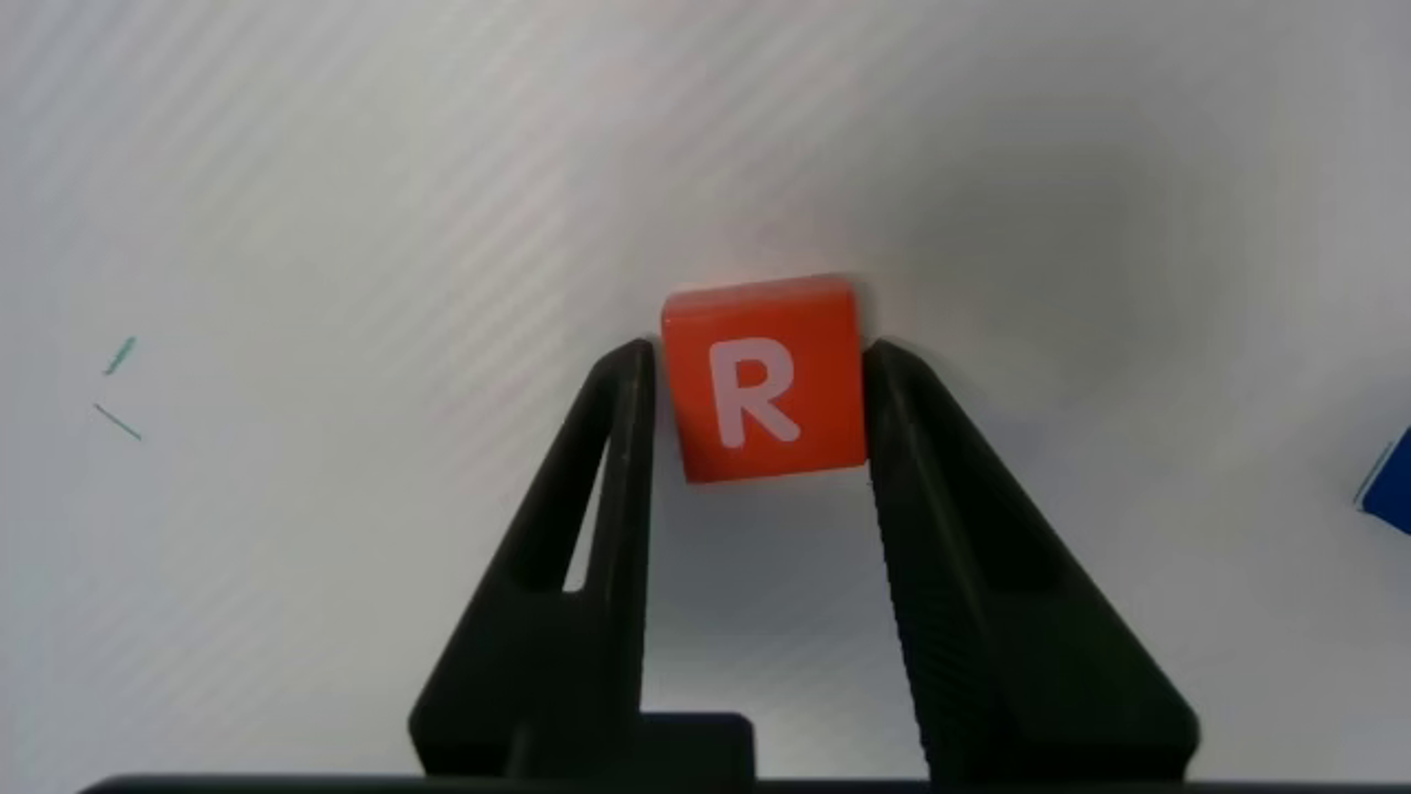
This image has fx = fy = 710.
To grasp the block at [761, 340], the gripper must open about 2.9 cm.
